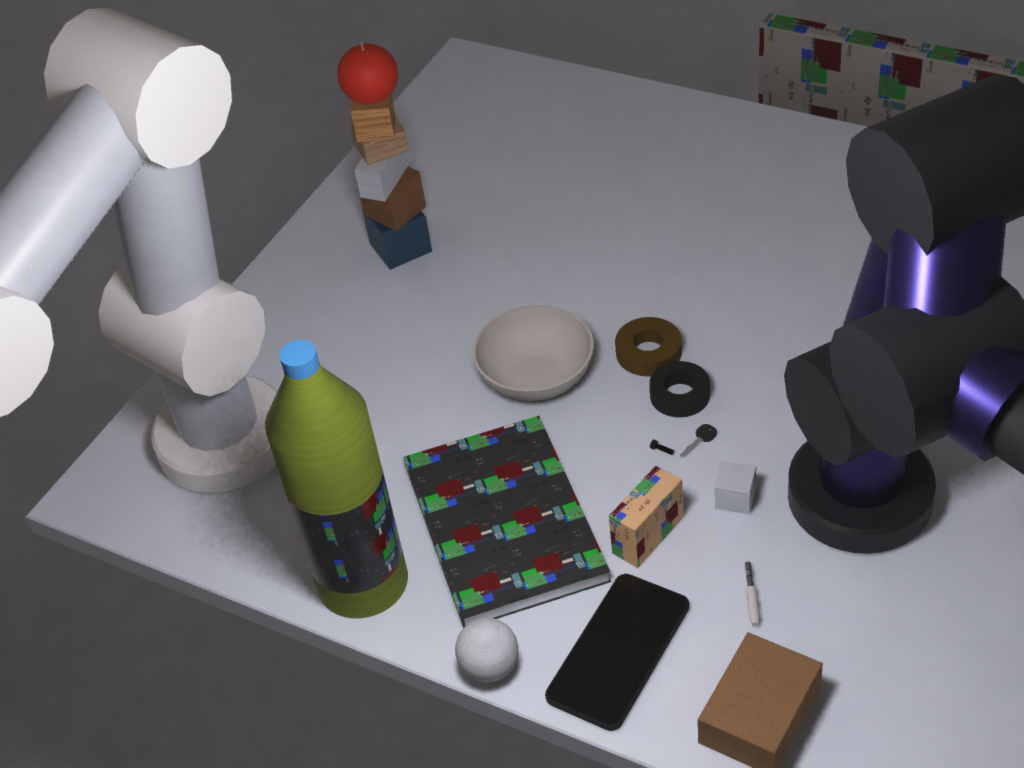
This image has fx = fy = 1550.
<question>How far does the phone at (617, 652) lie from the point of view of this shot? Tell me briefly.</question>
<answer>It's roughly 4.6 feet from the lens.</answer>
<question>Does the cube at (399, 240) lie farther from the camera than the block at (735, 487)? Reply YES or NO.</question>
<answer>YES</answer>
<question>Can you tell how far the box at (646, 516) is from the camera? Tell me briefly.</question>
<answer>Its depth is about 4.7 feet.</answer>
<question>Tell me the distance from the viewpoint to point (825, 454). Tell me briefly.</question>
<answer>It's 4.5 feet away.</answer>
